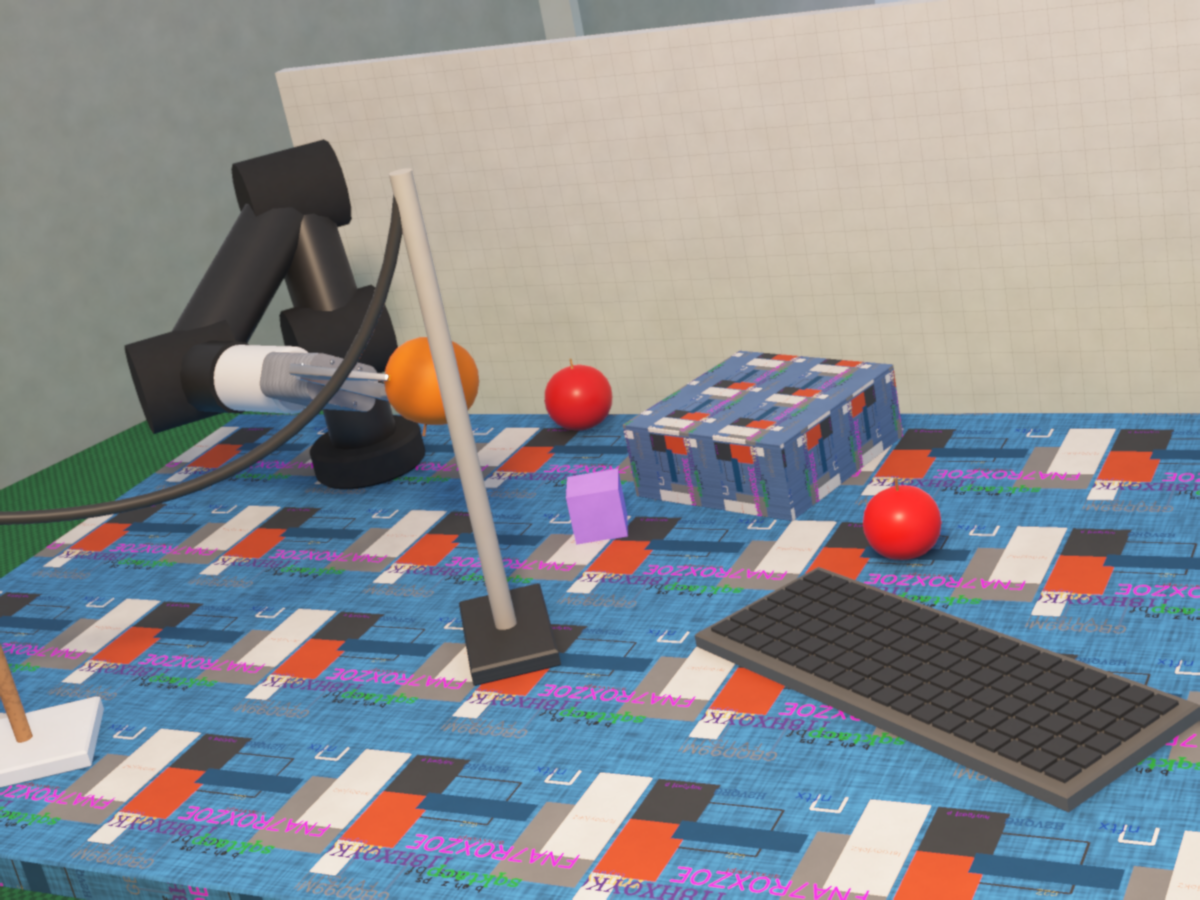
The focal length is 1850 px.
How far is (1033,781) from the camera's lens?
1.14 m

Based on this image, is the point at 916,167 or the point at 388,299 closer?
the point at 916,167

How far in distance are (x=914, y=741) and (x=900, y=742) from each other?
0.041ft

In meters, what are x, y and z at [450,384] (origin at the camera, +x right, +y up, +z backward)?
(-0.112, 0.049, -1.382)

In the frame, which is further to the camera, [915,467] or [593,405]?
[593,405]

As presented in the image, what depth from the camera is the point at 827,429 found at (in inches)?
63.09

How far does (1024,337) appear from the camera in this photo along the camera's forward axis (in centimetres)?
192.4

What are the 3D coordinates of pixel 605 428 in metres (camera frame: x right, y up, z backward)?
(0.006, 0.022, -1.861)

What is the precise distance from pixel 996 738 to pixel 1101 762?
0.07 metres

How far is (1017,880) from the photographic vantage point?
1.07m

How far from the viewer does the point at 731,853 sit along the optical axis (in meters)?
1.15

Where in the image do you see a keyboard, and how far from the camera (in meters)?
(952,685), 1.254 meters

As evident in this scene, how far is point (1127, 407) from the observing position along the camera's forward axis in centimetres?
190.8

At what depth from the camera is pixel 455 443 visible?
4.598ft

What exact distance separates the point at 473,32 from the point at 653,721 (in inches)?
160.82

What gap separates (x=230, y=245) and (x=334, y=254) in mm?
102

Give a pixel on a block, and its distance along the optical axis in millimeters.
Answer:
(596,506), 1603 millimeters

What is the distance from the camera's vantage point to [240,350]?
1.67 metres

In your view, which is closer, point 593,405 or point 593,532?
point 593,532
